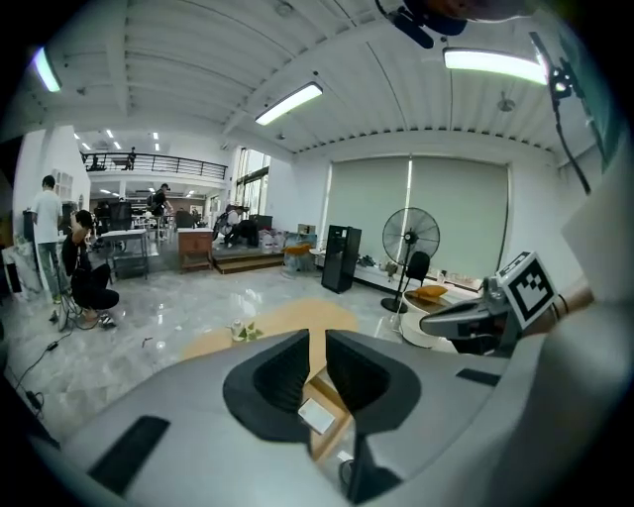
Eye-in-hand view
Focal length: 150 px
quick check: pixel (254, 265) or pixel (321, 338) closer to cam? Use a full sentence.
Comparing how far pixel (254, 265) and pixel (321, 338) are from the camera, the nearer is pixel (321, 338).
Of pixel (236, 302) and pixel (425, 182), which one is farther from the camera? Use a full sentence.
Of pixel (425, 182) and pixel (236, 302), the camera is farther from pixel (425, 182).
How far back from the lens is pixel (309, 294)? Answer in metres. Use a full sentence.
Pixel (309, 294) sits 2.27 m from the camera.
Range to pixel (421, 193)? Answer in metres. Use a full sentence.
Pixel (421, 193) appears at a camera distance of 2.20 m.
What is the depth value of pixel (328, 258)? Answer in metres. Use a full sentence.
Pixel (328, 258) sits 2.44 m from the camera.
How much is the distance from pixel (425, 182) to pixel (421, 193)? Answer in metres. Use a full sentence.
The direct distance between pixel (425, 182) and pixel (421, 193) works out to 0.21 m.
